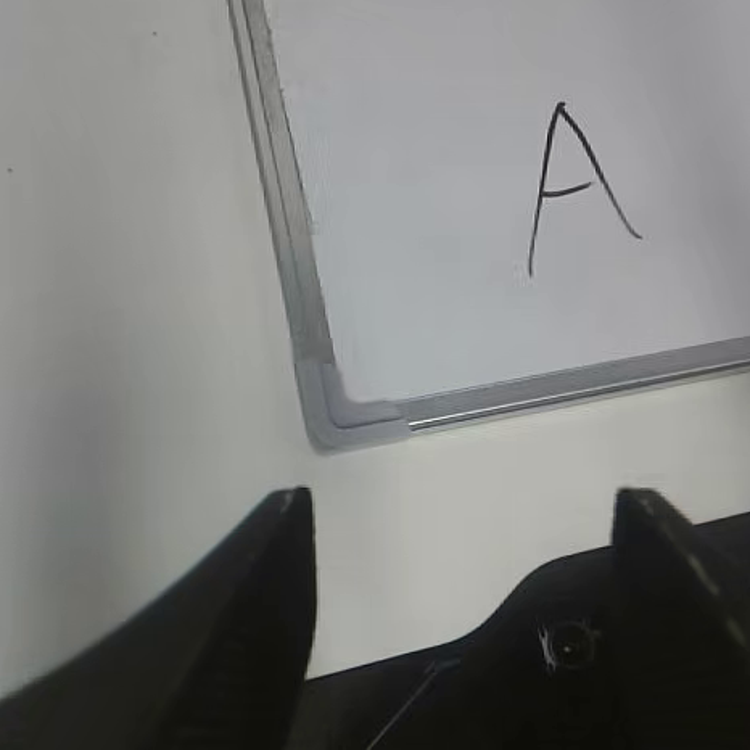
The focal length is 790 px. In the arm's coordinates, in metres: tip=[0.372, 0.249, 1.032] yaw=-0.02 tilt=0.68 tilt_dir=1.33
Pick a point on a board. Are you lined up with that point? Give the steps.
Board: pixel (568, 187)
Where the gripper would land if it went straight down: (343, 573)
Gap right in the image ≈ 0.118 m
Gap up in the image ≈ 0.208 m
Image right, in the arm's axes = (cos(yaw), sin(yaw)) = (cos(-0.02), sin(-0.02)) = (1.000, -0.020)
Image up, in the arm's axes = (-sin(yaw), cos(yaw)) = (0.020, 1.000)
Move = gap right × image right + gap up × image up = 0.118 × (1.000, -0.020) + 0.208 × (0.020, 1.000) = (0.122, 0.206) m
Goal = tip + move = (0.372, 0.249) + (0.122, 0.206) = (0.494, 0.455) m
Distance to move = √(0.122² + 0.206²) = 0.239 m
Lined up (within 0.02 m)? 0.239 ≥ 0.02, so no
